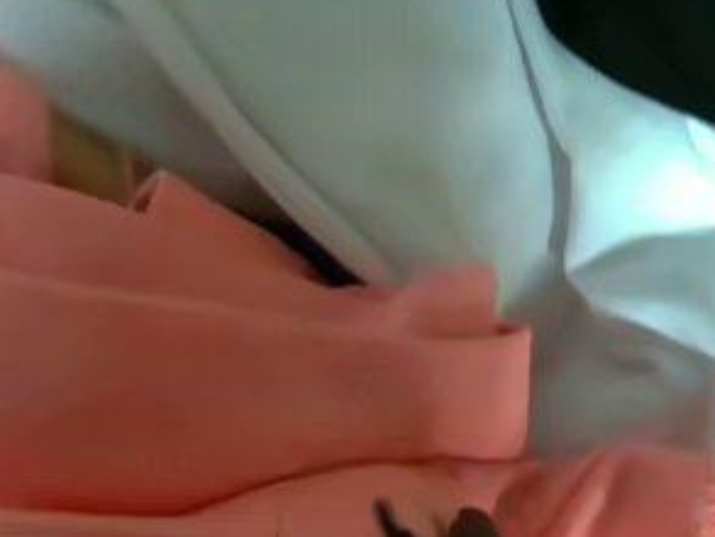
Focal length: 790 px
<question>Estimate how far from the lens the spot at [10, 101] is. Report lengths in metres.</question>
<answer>0.114 m or so.</answer>
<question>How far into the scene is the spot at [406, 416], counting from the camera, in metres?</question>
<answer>The camera is 0.103 m from the spot at [406, 416].</answer>
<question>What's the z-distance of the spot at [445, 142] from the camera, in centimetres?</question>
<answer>11.4 cm from the camera.</answer>
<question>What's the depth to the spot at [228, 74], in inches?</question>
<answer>4.4 in, roughly.</answer>
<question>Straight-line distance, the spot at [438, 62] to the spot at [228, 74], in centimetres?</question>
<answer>That's roughly 2.9 cm.</answer>
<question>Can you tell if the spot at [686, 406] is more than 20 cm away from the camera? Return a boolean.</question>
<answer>False</answer>
